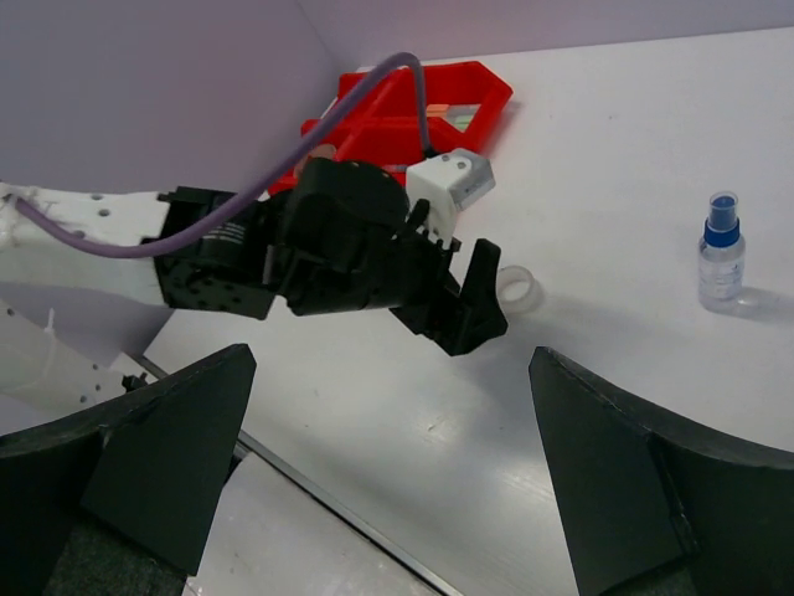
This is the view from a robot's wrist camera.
Question: How far does the TCP still need to travel forward to reach the level of the blue-capped bottle? Tell me briefly.
Answer: 17.7 centimetres more.

Question: Would you need to slide right to line up with the blue-capped bottle? Reply YES or NO.
Answer: YES

